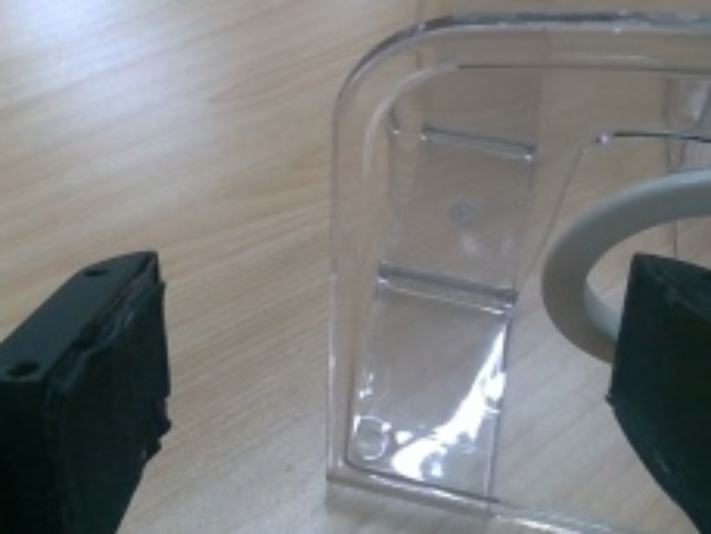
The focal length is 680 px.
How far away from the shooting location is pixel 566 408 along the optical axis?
0.206 m

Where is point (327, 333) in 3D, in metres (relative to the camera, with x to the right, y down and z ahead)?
(-0.009, 0.022, 0.220)

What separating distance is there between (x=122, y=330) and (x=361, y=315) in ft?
0.470

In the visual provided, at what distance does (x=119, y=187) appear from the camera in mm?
260

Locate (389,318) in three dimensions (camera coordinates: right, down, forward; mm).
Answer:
(11, 17, 226)

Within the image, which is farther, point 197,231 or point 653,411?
point 197,231

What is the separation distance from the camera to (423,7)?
1.127 ft

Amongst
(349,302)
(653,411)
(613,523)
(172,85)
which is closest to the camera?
(653,411)

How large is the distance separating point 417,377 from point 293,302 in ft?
0.162

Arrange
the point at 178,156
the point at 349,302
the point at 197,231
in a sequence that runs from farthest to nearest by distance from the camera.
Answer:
1. the point at 178,156
2. the point at 197,231
3. the point at 349,302

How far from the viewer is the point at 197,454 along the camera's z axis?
0.193 metres

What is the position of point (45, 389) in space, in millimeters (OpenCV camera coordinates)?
(-33, 13, 70)

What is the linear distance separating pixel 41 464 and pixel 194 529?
12.0 centimetres

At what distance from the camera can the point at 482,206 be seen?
0.854ft

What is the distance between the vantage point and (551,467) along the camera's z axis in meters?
0.194

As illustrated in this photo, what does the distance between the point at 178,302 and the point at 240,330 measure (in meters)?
0.025

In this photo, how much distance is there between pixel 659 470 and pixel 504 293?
0.141 m

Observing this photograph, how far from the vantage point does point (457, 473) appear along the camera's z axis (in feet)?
0.629

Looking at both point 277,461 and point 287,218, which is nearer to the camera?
point 277,461

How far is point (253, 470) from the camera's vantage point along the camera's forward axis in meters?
0.191

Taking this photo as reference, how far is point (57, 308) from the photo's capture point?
8.5cm

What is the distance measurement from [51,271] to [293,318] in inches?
3.44
